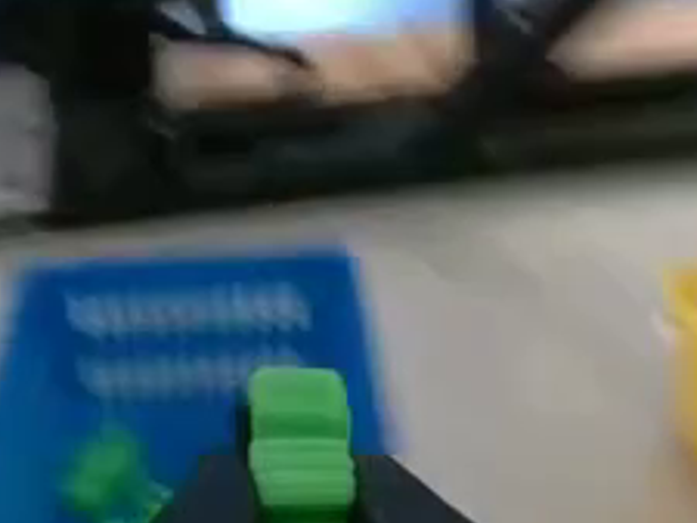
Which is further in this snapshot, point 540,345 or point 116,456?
point 540,345

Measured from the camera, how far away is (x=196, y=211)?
44.7 centimetres

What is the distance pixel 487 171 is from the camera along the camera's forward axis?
475 mm

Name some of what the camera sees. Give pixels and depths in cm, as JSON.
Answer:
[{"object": "green trinket", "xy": [295, 496], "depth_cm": 9.6}]

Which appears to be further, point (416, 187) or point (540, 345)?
point (416, 187)

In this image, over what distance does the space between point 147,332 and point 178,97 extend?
0.612ft

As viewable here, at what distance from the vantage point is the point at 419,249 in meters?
0.434

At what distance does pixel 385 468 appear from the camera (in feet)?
0.337

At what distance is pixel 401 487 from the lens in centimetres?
9.7

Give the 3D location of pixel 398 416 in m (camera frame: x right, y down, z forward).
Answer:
(0.016, 0.054, 0.349)

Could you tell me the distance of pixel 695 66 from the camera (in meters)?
0.505

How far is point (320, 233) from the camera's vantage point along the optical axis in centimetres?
44.2

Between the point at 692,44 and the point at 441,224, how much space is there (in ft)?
0.586

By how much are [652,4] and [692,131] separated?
0.443 feet

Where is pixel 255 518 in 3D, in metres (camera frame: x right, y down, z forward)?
(-0.008, 0.023, 0.088)

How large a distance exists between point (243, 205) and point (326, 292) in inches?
5.23

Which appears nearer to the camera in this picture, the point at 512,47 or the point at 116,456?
the point at 116,456

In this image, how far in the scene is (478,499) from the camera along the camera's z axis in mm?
319
